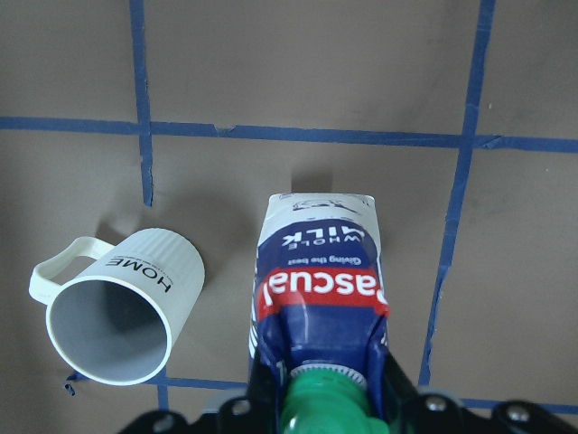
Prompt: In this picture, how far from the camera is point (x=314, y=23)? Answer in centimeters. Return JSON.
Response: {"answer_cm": 29.0}

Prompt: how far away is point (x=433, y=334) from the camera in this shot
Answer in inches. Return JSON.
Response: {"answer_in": 14.3}

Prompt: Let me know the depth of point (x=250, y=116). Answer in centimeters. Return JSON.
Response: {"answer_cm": 31.3}

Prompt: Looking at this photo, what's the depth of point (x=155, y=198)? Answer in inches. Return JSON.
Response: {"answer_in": 13.3}

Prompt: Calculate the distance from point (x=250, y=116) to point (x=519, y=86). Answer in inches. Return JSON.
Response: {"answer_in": 7.7}

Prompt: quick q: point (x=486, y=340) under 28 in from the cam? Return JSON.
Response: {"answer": true}

